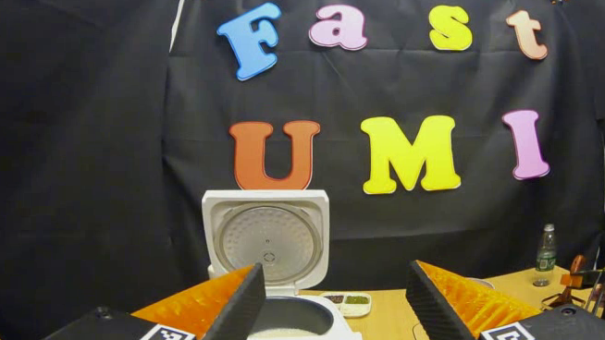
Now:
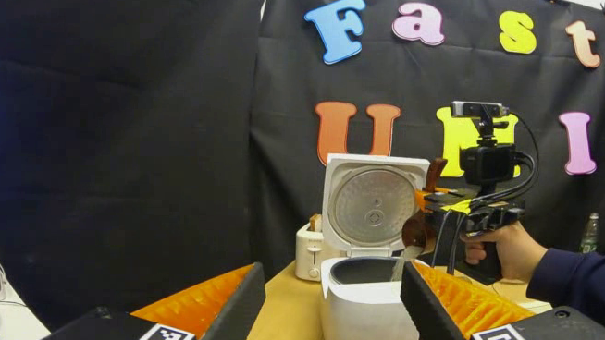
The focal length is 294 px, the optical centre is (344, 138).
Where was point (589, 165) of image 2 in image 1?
[541, 168]
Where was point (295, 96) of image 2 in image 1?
[209, 118]
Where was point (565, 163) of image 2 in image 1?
[513, 168]
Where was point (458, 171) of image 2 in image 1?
[389, 187]
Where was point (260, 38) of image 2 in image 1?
[171, 58]
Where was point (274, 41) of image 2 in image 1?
[187, 60]
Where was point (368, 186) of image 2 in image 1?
[255, 224]
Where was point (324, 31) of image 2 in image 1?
[237, 45]
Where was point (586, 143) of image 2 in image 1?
[536, 144]
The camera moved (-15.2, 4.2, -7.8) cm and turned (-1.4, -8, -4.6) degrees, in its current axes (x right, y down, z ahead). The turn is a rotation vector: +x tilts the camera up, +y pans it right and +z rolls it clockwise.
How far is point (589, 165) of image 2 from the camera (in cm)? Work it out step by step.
In image 1: (541, 168)
Lens distortion: too large to triangulate
Estimated depth ≈ 93.7 cm
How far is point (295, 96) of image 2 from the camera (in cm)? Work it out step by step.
In image 1: (209, 118)
Lens distortion: too large to triangulate
Estimated depth ≈ 113.1 cm
